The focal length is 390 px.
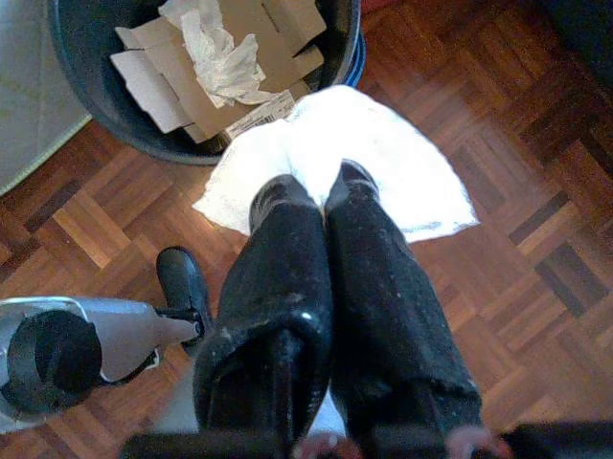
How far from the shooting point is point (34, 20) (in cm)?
41.0

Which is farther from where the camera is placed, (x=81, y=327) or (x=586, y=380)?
(x=586, y=380)

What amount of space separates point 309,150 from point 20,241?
754 mm

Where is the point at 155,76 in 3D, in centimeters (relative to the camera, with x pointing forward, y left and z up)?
(46.8, 18.2, 18.4)

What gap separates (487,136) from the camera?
0.644 m

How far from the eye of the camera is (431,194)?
0.108 metres

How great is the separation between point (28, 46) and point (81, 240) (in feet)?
1.085

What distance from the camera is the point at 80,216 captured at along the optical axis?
2.145 feet

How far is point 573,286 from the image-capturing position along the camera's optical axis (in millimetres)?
657

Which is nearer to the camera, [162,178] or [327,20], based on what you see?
[327,20]

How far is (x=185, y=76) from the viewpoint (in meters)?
0.474

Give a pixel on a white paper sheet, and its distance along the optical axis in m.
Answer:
[393,158], 0.106 m

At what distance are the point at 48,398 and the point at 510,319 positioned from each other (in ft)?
2.190

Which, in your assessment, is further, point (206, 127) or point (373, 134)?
point (206, 127)

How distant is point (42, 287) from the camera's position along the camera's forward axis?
2.167 feet

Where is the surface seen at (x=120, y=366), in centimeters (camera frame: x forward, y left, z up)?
(36.5, 17.5, -13.5)

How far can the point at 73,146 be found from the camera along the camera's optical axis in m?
0.647

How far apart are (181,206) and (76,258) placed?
0.207 m
